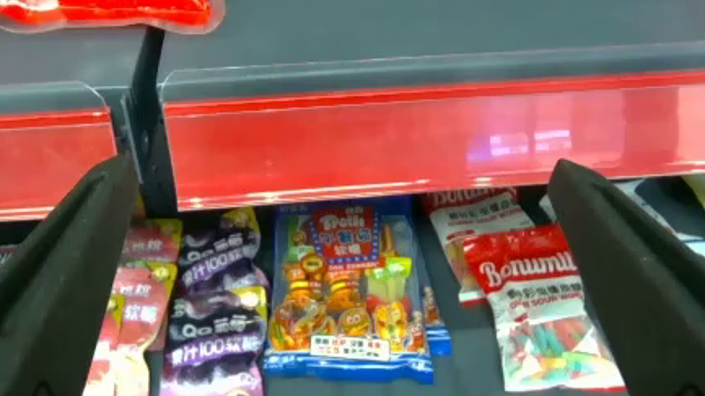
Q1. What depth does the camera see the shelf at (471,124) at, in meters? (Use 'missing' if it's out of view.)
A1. Roughly 0.199 meters

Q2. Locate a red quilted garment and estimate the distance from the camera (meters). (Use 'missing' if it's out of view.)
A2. missing

